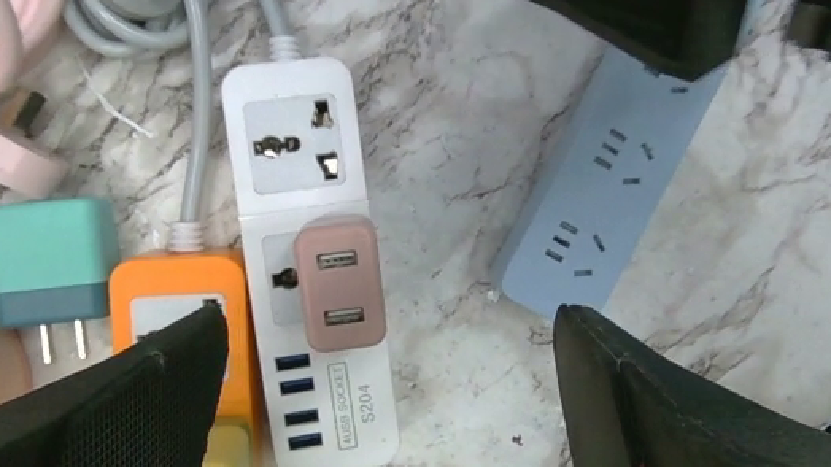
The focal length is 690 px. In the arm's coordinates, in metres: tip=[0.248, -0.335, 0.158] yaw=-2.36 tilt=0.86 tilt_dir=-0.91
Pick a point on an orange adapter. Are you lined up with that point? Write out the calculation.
Orange adapter: at (162, 281)
Going straight down, the gripper lands at: (366, 288)
Error right in the image ≈ -0.071 m
Error up in the image ≈ -0.002 m
Image right, in the arm's axes = (cos(yaw), sin(yaw)) = (cos(-2.36), sin(-2.36)) = (-0.710, -0.704)
Image up, in the arm's axes = (-sin(yaw), cos(yaw)) = (0.704, -0.710)
Move = error right × image right + error up × image up = -0.071 × (-0.710, -0.704) + (-0.002) × (0.704, -0.710) = (0.049, 0.051) m
New position = tip + move = (0.248, -0.335) + (0.049, 0.051) = (0.297, -0.284) m
Length of the move = √(0.049² + 0.051²) = 0.071 m
Lined up (within 0.02 m)? 0.071 ≥ 0.02, so no
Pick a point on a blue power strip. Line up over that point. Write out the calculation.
Blue power strip: at (607, 173)
Going straight down, the gripper lands at: (366, 288)
Error right in the image ≈ 0.100 m
Error up in the image ≈ 0.040 m
Image right, in the arm's axes = (cos(yaw), sin(yaw)) = (cos(-2.36), sin(-2.36)) = (-0.710, -0.704)
Image up, in the arm's axes = (-sin(yaw), cos(yaw)) = (0.704, -0.710)
Move = error right × image right + error up × image up = 0.100 × (-0.710, -0.704) + 0.040 × (0.704, -0.710) = (-0.043, -0.099) m
New position = tip + move = (0.248, -0.335) + (-0.043, -0.099) = (0.205, -0.434) m
Length of the move = √((-0.043)² + (-0.099)²) = 0.108 m
Lined up already (within 0.02 m)? 0.108 ≥ 0.02, so no
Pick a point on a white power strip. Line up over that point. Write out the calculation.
White power strip: at (289, 105)
Going straight down, the gripper lands at: (366, 288)
Error right in the image ≈ -0.024 m
Error up in the image ≈ 0.064 m
Image right, in the arm's axes = (cos(yaw), sin(yaw)) = (cos(-2.36), sin(-2.36)) = (-0.710, -0.704)
Image up, in the arm's axes = (-sin(yaw), cos(yaw)) = (0.704, -0.710)
Move = error right × image right + error up × image up = -0.024 × (-0.710, -0.704) + 0.064 × (0.704, -0.710) = (0.062, -0.029) m
New position = tip + move = (0.248, -0.335) + (0.062, -0.029) = (0.310, -0.364) m
Length of the move = √(0.062² + (-0.029)²) = 0.068 m
Lined up already (within 0.02 m)? 0.068 ≥ 0.02, so no
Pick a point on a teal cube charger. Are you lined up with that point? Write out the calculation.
Teal cube charger: at (54, 234)
Going straight down, the gripper lands at: (366, 288)
Error right in the image ≈ -0.109 m
Error up in the image ≈ 0.017 m
Image right, in the arm's axes = (cos(yaw), sin(yaw)) = (cos(-2.36), sin(-2.36)) = (-0.710, -0.704)
Image up, in the arm's axes = (-sin(yaw), cos(yaw)) = (0.704, -0.710)
Move = error right × image right + error up × image up = -0.109 × (-0.710, -0.704) + 0.017 × (0.704, -0.710) = (0.089, 0.065) m
New position = tip + move = (0.248, -0.335) + (0.089, 0.065) = (0.337, -0.270) m
Length of the move = √(0.089² + 0.065²) = 0.110 m
Lined up (within 0.02 m)? 0.110 ≥ 0.02, so no
